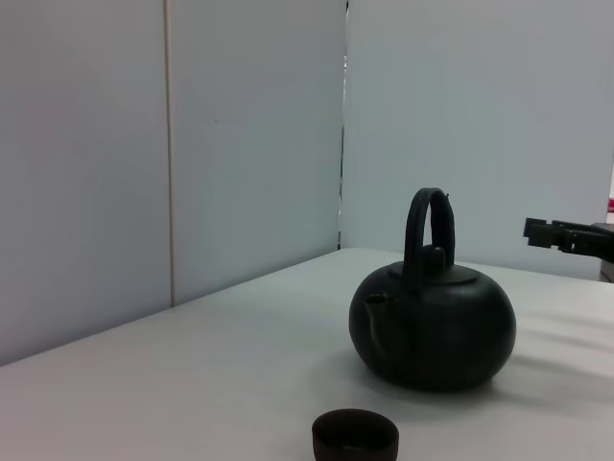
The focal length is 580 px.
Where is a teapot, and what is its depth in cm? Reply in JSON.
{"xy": [434, 322], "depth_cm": 43.9}
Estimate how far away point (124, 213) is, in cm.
59.6
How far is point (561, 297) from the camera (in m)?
0.73
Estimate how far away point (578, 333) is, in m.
0.60
